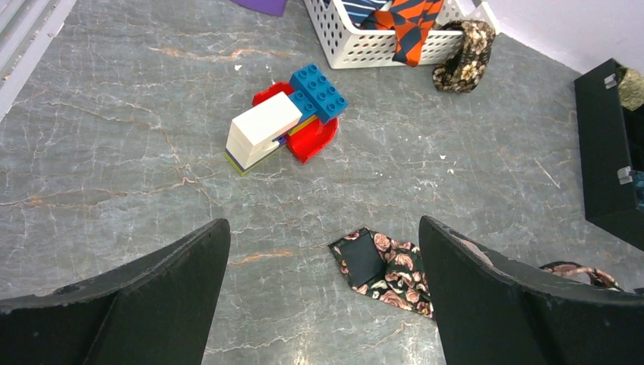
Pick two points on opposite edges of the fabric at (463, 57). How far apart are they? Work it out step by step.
Real size ≈ 10.3 cm
Opposite edges: (458, 92), (469, 21)
Apparent size = √((469 − 458)² + (92 − 21)²) = 72 px
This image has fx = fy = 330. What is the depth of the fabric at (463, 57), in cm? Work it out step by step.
Distance = focal length × real size / apparent size = 330 × 10.3 / 72 = 47.2 cm
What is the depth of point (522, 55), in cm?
68.2
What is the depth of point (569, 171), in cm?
60.2
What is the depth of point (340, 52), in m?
0.431
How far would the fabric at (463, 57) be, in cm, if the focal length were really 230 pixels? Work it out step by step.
Distance = focal length × real size / apparent size = 230 × 10.3 / 72 = 32.9 cm
